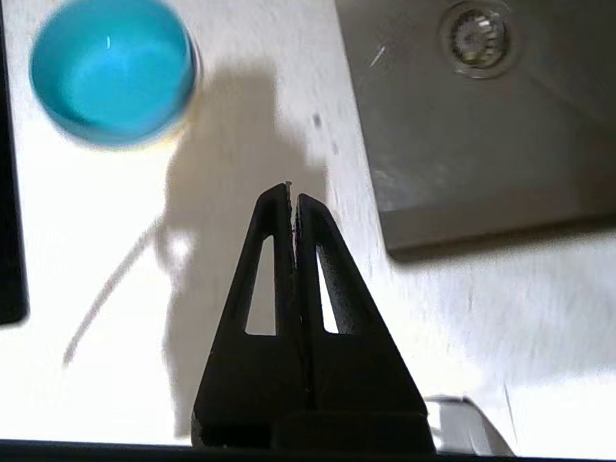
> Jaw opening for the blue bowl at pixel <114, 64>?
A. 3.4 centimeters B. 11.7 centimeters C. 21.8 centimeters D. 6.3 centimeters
B
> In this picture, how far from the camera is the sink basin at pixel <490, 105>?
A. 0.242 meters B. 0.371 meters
B
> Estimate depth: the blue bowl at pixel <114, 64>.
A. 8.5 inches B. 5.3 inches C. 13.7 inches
C
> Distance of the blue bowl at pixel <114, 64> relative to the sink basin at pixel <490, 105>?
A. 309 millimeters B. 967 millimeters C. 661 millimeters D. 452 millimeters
A
